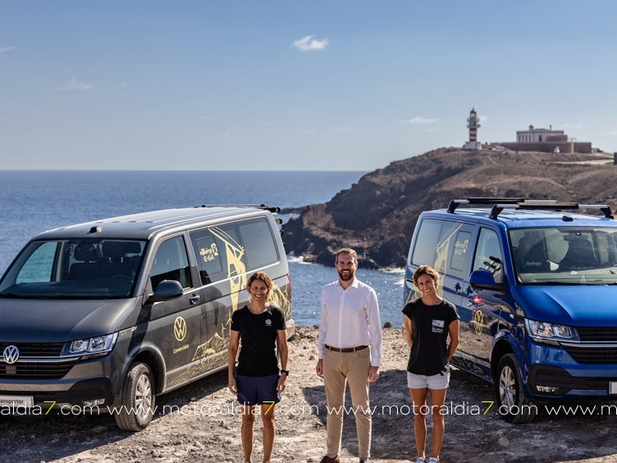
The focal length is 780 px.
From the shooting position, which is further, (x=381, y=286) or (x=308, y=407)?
(x=381, y=286)

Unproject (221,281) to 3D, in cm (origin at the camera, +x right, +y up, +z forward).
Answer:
(-111, -65, 1014)

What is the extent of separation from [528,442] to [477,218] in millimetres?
3147

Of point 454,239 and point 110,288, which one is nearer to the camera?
point 110,288

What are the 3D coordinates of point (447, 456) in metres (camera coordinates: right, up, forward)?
(1.37, -2.21, 7.72)

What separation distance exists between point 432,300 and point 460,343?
3.53m

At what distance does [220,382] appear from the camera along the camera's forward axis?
11.0 meters

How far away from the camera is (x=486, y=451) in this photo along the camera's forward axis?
7.78m

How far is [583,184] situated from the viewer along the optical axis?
77.4 m

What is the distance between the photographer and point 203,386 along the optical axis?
10725 mm

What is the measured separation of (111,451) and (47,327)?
56.6 inches

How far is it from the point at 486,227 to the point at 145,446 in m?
4.79

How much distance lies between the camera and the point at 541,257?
913 centimetres

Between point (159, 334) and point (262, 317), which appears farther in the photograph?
point (159, 334)

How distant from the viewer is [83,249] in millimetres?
9401

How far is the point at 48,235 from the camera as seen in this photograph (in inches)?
376

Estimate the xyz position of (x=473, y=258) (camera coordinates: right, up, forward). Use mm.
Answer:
(2097, -341, 9908)

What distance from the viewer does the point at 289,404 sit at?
9907 mm

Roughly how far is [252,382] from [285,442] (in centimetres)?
176

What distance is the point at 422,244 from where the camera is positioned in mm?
11752

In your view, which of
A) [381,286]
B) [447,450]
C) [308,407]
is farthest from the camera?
[381,286]

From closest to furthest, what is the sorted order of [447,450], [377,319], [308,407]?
1. [377,319]
2. [447,450]
3. [308,407]

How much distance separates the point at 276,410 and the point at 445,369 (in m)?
3.35
